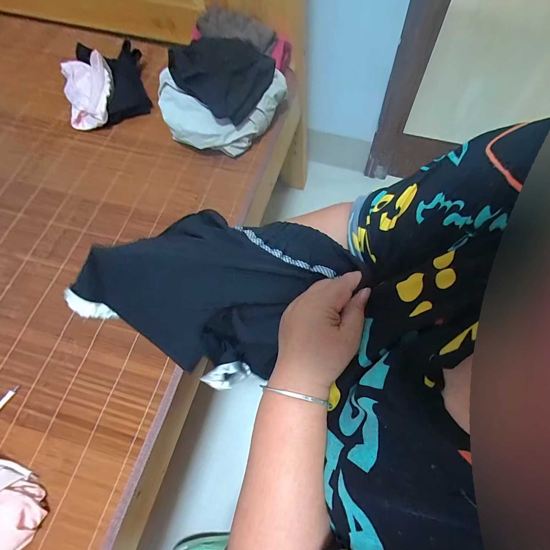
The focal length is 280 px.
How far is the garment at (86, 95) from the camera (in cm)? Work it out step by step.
Edge pixels: (77, 59), (92, 130)
True span: about 15.4 cm
Span in pixels = sqrt((92 - 77)^2 + (130 - 59)^2) = 73 px
Depth = focal length * true span / span in pixels = 280 * 15.4 / 73 = 59.1 cm
